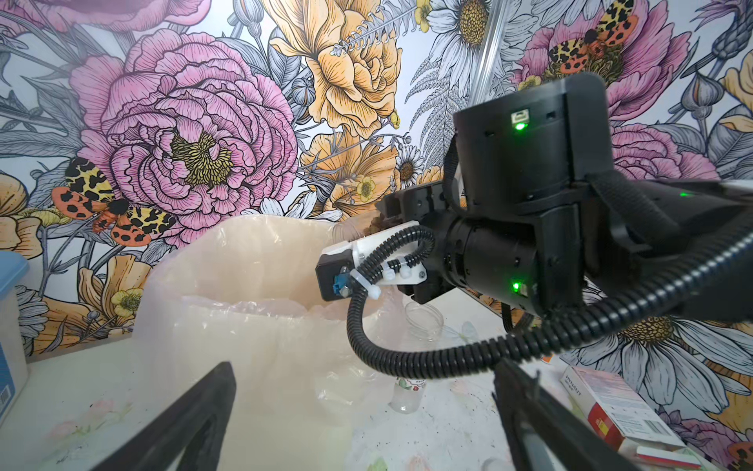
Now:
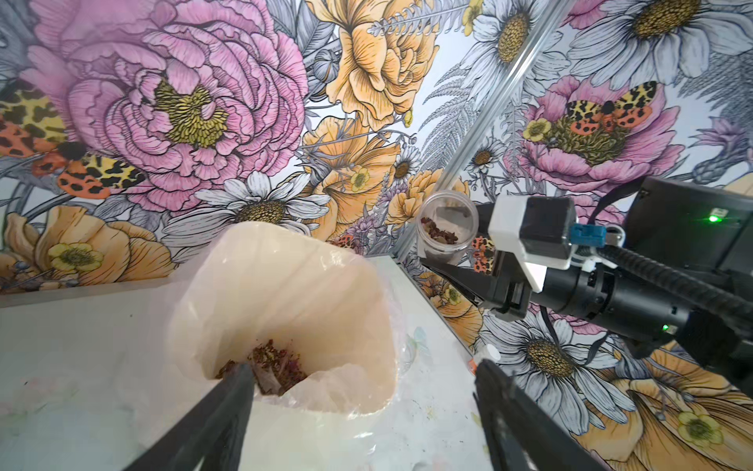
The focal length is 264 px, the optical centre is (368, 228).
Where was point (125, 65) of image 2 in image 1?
[147, 130]
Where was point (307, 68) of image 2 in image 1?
[287, 98]
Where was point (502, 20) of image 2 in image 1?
[456, 9]
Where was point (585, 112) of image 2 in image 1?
[569, 51]
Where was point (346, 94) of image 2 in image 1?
[328, 111]
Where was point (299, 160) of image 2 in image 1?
[302, 181]
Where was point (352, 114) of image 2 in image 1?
[339, 128]
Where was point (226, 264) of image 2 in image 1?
[228, 249]
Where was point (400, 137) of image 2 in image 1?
[393, 139]
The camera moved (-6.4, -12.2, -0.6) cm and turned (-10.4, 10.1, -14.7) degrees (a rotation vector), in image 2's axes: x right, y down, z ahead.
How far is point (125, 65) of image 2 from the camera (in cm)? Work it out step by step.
In image 1: (147, 130)
Lens distortion: small, but non-square pixels can throw off triangulation
Estimated depth ≈ 32.5 cm
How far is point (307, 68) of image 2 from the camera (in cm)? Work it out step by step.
In image 1: (287, 98)
Lens distortion: small, but non-square pixels can throw off triangulation
Estimated depth ≈ 44.9 cm
